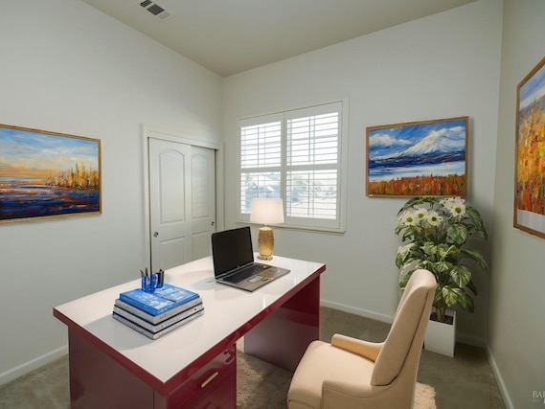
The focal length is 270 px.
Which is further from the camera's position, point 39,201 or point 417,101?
point 417,101

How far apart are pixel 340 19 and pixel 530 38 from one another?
4.87 feet

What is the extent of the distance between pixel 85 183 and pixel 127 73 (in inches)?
46.5

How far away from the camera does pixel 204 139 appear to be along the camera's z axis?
3.55 meters

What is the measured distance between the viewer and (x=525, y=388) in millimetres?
1546

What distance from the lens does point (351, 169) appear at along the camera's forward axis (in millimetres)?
2991

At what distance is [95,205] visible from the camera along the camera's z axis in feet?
7.79

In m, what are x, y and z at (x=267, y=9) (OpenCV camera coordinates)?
(-0.05, -1.73, 2.40)

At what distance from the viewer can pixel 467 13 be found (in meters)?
2.41

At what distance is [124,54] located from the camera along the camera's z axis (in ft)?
8.48

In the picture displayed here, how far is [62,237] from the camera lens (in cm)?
217

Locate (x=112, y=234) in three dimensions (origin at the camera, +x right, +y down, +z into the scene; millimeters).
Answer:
(-1545, 286, 2535)

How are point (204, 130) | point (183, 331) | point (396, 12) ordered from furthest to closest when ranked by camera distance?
point (204, 130) → point (396, 12) → point (183, 331)

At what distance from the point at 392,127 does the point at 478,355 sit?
6.95 feet

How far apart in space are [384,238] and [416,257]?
1.59 feet

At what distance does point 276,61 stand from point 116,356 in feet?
11.3

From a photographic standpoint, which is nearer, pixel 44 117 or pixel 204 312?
pixel 204 312

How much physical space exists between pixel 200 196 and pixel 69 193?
1.59 meters

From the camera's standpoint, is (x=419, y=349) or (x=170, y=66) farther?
(x=170, y=66)

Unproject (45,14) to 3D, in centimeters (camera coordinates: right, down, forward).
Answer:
(-176, -147, 201)

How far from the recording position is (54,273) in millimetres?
2117

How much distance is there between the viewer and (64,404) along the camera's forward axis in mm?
1680

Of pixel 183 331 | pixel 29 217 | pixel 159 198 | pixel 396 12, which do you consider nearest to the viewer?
pixel 183 331
